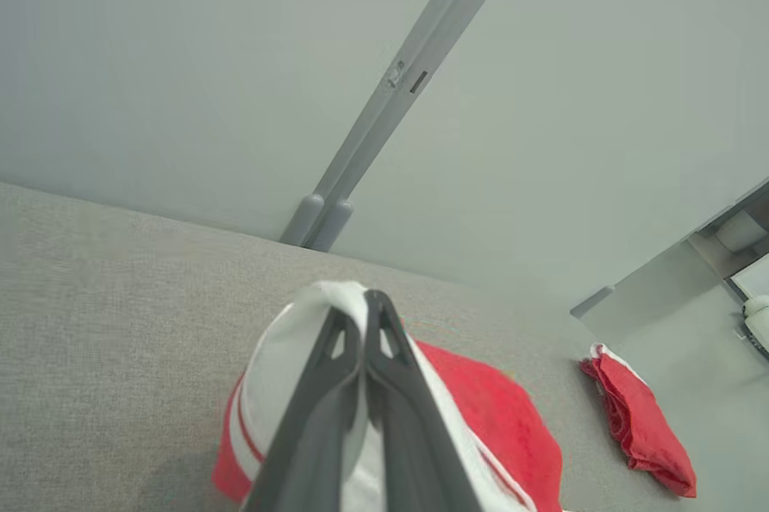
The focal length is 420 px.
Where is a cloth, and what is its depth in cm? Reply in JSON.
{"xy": [642, 424], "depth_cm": 48.3}
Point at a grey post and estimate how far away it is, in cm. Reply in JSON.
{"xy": [365, 121], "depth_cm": 65.5}
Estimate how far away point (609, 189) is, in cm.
90.9
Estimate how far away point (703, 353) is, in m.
2.194
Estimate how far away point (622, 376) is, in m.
0.538
